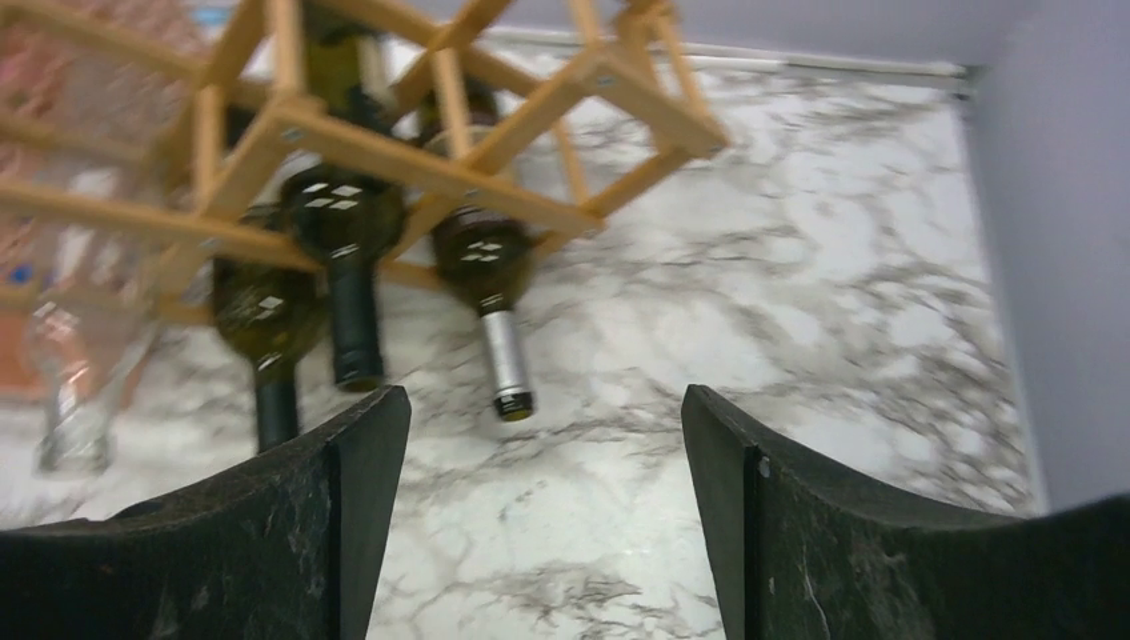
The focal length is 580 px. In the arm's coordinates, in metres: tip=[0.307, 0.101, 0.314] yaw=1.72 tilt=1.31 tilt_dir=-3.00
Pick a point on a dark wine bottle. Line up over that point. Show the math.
Dark wine bottle: pixel (480, 240)
Where the gripper would land: (557, 523)
Gap right in the picture ≈ -0.050 m
Gap up in the picture ≈ 0.169 m
Picture right, in the arm's axes = (cos(yaw), sin(yaw)) = (cos(1.72), sin(1.72)) = (-0.149, 0.989)
Picture up, in the arm's axes = (-sin(yaw), cos(yaw)) = (-0.989, -0.149)
Move = gap right * picture right + gap up * picture up = -0.050 * (-0.149, 0.989) + 0.169 * (-0.989, -0.149) = (-0.160, -0.075) m
Target = tip + move = (0.307, 0.101) + (-0.160, -0.075) = (0.147, 0.026) m
Distance to move = sqrt((-0.160)^2 + (-0.075)^2) = 0.177 m
Lined up to begin with (within 0.02 m)? 0.177 >= 0.02, so no
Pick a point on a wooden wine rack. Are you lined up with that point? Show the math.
Wooden wine rack: pixel (609, 72)
Where the gripper would land: (557, 523)
Gap right in the picture ≈ 0.028 m
Gap up in the picture ≈ 0.187 m
Picture right, in the arm's axes = (cos(yaw), sin(yaw)) = (cos(1.72), sin(1.72)) = (-0.149, 0.989)
Picture up, in the arm's axes = (-sin(yaw), cos(yaw)) = (-0.989, -0.149)
Move = gap right * picture right + gap up * picture up = 0.028 * (-0.149, 0.989) + 0.187 * (-0.989, -0.149) = (-0.189, 0.000) m
Target = tip + move = (0.307, 0.101) + (-0.189, 0.000) = (0.118, 0.101) m
Distance to move = sqrt((-0.189)^2 + 0.000^2) = 0.189 m
Lined up (within 0.02 m)? 0.189 >= 0.02, so no
